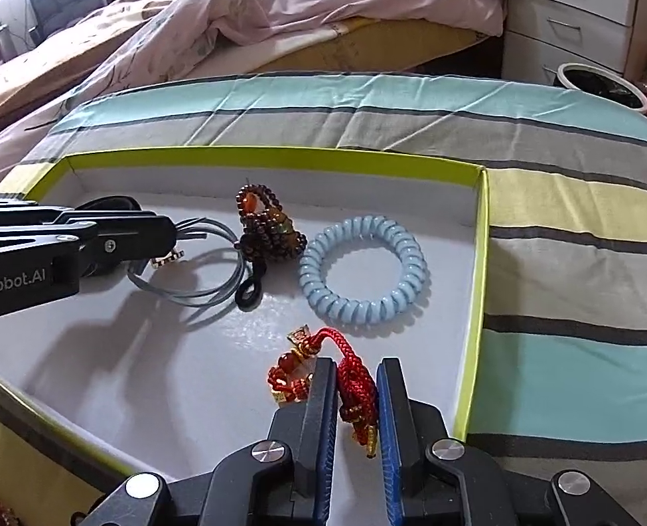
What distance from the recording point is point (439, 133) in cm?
23.4

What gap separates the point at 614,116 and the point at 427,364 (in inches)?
9.35

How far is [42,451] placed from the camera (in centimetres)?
13.8

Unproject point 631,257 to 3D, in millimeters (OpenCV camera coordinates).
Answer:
(145, -3, 153)

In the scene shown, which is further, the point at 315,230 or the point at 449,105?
the point at 449,105

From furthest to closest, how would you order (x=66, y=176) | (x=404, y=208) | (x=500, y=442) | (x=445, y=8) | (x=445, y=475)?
(x=445, y=8) > (x=66, y=176) > (x=404, y=208) > (x=500, y=442) > (x=445, y=475)

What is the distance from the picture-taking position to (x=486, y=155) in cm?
21.6

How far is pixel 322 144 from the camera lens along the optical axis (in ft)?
0.81

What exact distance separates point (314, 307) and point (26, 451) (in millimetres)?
156

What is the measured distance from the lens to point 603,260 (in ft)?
0.51

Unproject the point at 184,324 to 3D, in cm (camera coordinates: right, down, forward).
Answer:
(-6.1, 2.6, 17.0)

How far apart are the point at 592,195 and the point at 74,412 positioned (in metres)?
0.28

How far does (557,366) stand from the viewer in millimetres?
130

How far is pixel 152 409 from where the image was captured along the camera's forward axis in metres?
0.14

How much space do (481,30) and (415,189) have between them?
3.351ft

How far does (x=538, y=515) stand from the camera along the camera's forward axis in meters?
0.06

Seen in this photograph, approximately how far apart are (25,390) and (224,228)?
0.447 ft

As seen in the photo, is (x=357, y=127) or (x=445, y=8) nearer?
(x=357, y=127)

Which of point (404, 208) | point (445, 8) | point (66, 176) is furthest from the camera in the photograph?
point (445, 8)

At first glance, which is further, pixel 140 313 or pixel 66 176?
pixel 66 176

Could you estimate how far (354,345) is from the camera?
151 mm

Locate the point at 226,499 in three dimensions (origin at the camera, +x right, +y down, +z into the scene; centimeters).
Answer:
(-1.8, 4.2, 6.3)

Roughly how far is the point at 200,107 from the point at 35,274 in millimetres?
251
